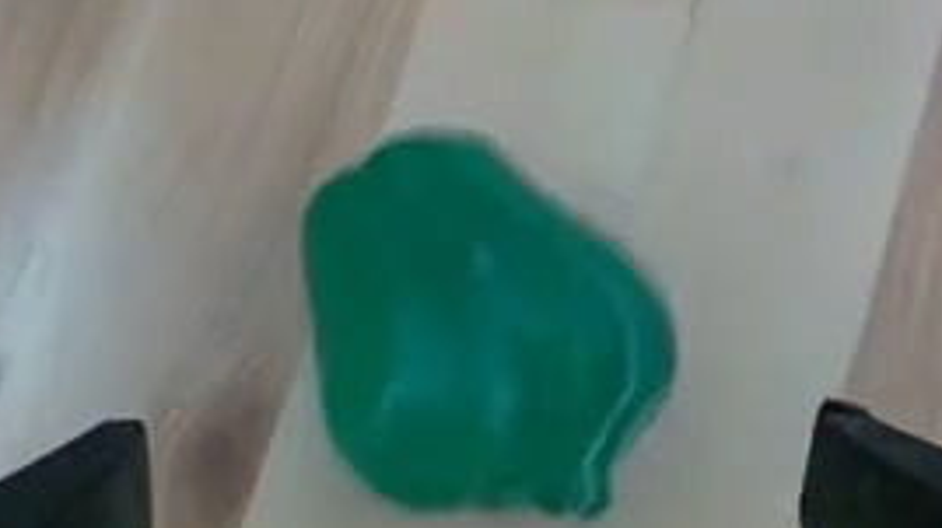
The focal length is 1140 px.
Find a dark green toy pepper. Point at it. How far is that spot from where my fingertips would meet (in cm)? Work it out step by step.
Where the fingertips would meet: pixel (470, 464), depth ≈ 11.0 cm
Dark green toy pepper: pixel (488, 319), depth ≈ 14.5 cm
Forward = object depth - fingertip depth = 14.5 - 11.0 = 3.5 cm
Right of the fingertips ≈ 0.6 cm
Down from the fingertips ≈ -1.2 cm
Straight-line distance = √(forward² + right² + down²) = √(3.5² + 0.6² + (-1.2)²) = 3.7 cm
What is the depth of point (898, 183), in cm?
19.4
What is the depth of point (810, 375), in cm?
18.8
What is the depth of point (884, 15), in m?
0.197
